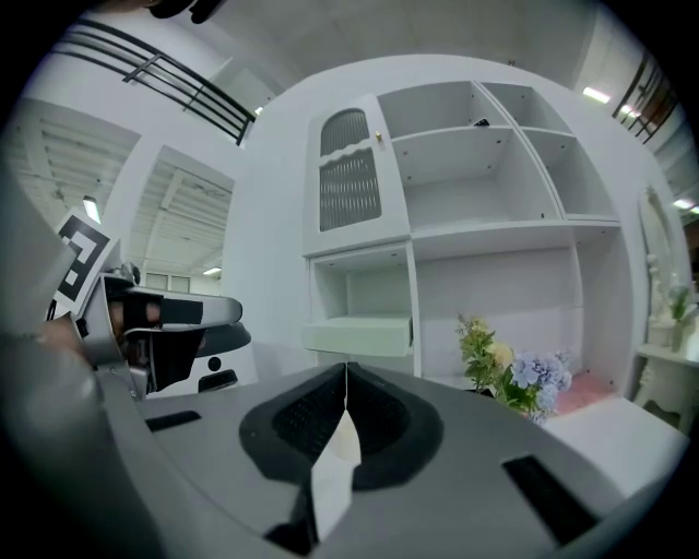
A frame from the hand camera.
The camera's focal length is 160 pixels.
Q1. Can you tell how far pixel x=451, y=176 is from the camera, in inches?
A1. Pixel x=451, y=176 sits about 20.0 in away.

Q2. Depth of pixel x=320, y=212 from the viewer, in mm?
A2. It's 449 mm away.

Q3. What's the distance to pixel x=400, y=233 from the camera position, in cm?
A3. About 34.8 cm from the camera.

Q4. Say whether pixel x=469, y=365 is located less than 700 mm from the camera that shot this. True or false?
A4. true

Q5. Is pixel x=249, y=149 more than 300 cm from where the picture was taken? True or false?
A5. false

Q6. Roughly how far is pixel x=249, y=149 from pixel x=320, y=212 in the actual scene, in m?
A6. Straight line: 1.642 m.

